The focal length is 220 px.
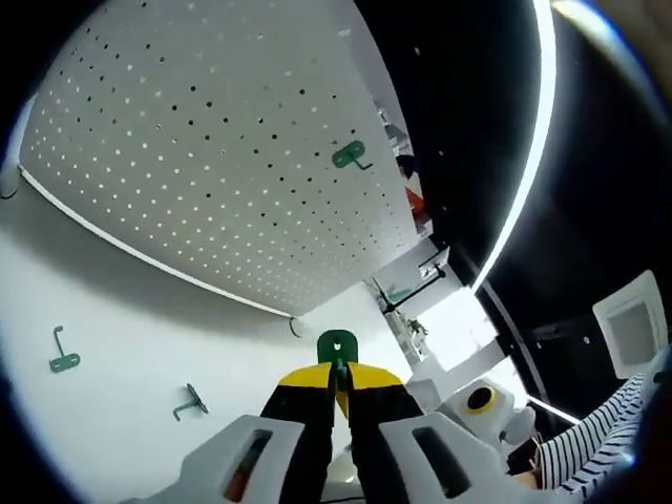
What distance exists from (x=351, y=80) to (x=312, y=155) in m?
0.102

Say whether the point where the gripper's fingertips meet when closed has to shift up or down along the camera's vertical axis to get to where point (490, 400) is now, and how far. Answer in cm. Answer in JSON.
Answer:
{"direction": "down", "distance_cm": 6.2}

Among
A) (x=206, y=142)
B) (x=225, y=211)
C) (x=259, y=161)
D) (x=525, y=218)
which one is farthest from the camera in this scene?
(x=525, y=218)

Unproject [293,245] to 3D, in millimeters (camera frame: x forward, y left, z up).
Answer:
(351, 71, 22)

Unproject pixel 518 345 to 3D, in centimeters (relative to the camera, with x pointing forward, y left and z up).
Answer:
(376.3, -438.3, -211.1)

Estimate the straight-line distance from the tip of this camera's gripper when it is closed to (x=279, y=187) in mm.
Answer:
205

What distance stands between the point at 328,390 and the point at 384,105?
3379 mm

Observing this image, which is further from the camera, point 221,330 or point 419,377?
point 419,377

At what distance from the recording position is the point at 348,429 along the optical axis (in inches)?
16.78

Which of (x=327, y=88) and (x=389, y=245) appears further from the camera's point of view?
(x=389, y=245)

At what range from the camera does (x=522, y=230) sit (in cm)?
245.7

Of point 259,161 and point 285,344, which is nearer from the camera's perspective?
point 259,161

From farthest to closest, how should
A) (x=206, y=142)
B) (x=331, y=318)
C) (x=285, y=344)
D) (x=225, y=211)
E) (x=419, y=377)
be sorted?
(x=419, y=377), (x=331, y=318), (x=285, y=344), (x=225, y=211), (x=206, y=142)

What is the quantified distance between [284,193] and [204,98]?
0.157 metres

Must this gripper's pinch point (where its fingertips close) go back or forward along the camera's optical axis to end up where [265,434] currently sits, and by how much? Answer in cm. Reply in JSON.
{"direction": "back", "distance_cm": 7.4}

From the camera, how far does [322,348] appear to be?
4.97 inches

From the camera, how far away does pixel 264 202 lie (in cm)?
26.5

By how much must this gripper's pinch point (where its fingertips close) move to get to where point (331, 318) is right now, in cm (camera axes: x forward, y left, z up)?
(67.7, 2.2, -16.9)

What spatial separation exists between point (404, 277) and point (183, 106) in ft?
17.398

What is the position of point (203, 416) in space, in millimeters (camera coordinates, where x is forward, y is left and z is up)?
(189, 170, -198)

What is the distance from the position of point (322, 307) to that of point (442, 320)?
4.749m

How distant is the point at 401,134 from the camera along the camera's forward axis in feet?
8.296

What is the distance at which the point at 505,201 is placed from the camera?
238.9cm

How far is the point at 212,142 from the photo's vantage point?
178 mm

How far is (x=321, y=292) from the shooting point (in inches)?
19.98

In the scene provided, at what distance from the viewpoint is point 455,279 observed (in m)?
4.959

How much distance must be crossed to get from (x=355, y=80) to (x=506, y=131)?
2614 mm
